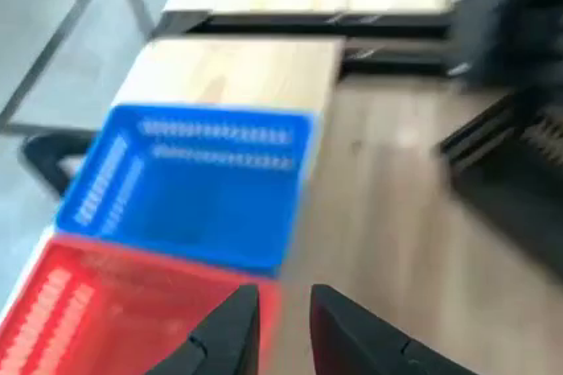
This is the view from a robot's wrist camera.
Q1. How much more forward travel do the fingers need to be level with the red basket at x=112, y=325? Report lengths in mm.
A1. about 161 mm

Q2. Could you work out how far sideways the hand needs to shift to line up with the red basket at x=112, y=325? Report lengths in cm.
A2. left: 11 cm

